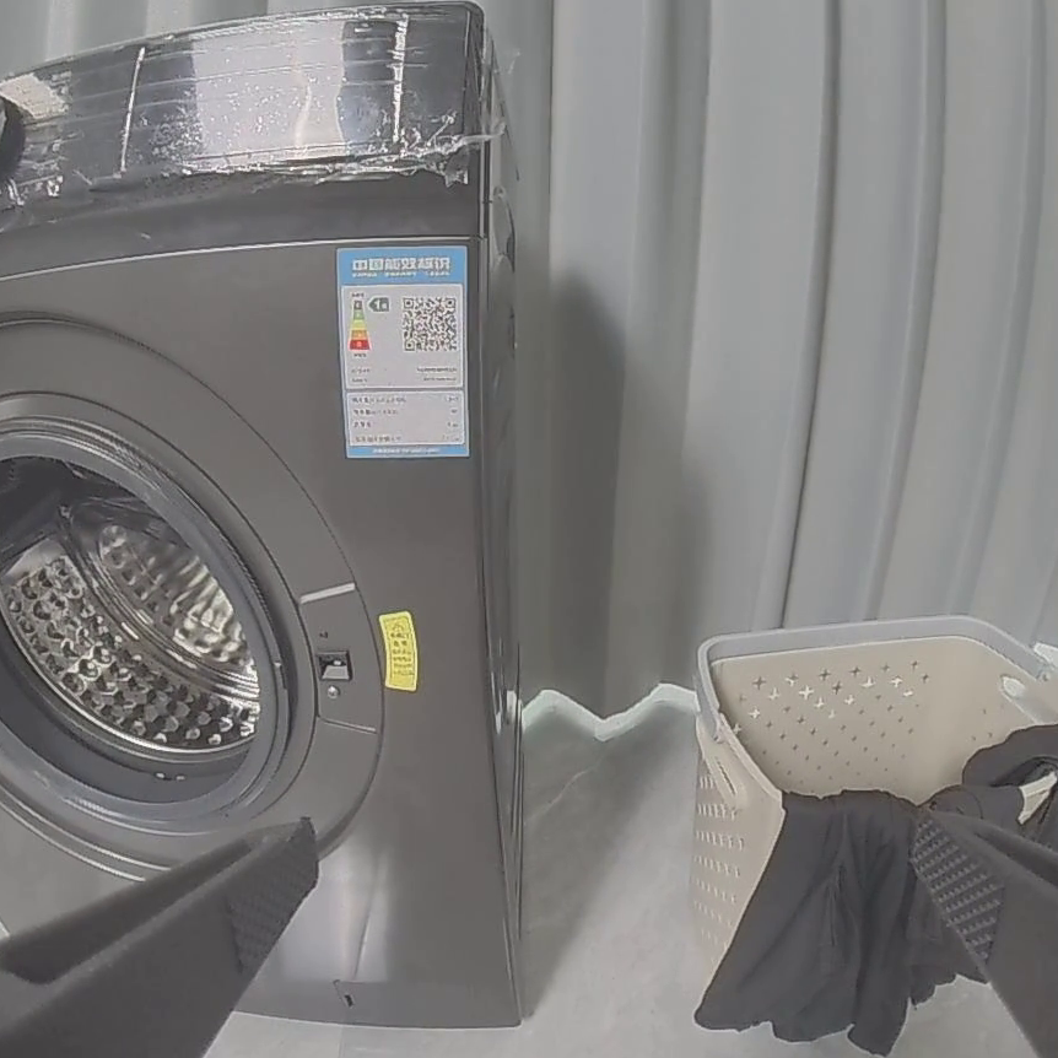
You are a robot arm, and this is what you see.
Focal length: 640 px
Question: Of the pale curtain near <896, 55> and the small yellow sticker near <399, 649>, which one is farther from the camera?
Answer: The pale curtain

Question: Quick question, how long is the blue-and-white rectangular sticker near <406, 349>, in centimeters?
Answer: ~11.1cm

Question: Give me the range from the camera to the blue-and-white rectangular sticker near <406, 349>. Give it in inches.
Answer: ~12.5in

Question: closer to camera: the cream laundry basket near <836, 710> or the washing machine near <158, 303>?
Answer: The washing machine

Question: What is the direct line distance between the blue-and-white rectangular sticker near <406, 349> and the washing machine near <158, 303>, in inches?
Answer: ~5.7in

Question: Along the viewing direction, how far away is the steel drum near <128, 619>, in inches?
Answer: ~23.4in

